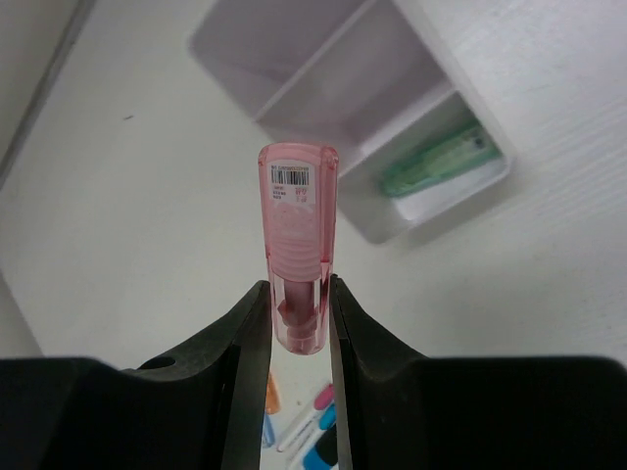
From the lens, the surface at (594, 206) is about 238 mm away.
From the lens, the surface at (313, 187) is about 121 mm away.
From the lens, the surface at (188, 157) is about 399 mm away.
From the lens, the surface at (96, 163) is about 480 mm away.
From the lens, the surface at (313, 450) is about 391 mm away.
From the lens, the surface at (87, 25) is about 432 mm away.
